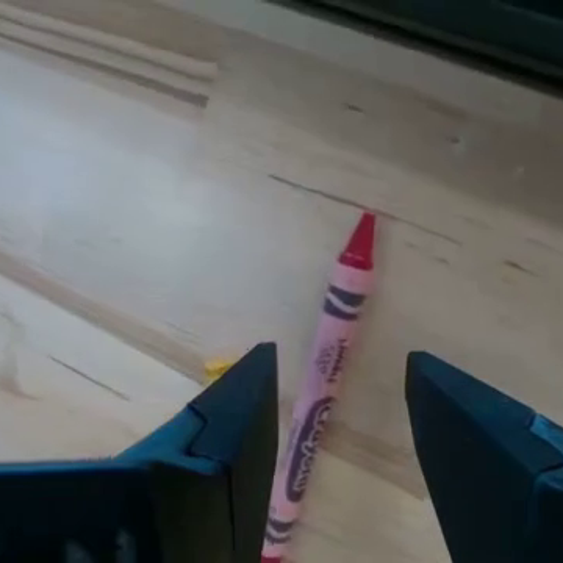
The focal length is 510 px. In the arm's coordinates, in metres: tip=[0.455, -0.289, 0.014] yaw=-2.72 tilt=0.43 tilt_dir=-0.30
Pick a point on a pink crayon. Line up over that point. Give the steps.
Pink crayon: pixel (349, 290)
Going straight down, the gripper lands at: (372, 353)
Offset right in the image ≈ -0.005 m
Offset up in the image ≈ 0.015 m
Image right, in the arm's axes = (cos(yaw), sin(yaw)) = (cos(-2.72), sin(-2.72)) = (-0.912, -0.409)
Image up, in the arm's axes = (-sin(yaw), cos(yaw)) = (0.409, -0.912)
Move = offset right × image right + offset up × image up = -0.005 × (-0.912, -0.409) + 0.015 × (0.409, -0.912) = (0.011, -0.012) m
Goal = tip + move = (0.455, -0.289) + (0.011, -0.012) = (0.466, -0.301) m
Length of the move = √(0.011² + (-0.012)²) = 0.016 m
Already lined up (within 0.02 m)? 0.016 < 0.02, so yes
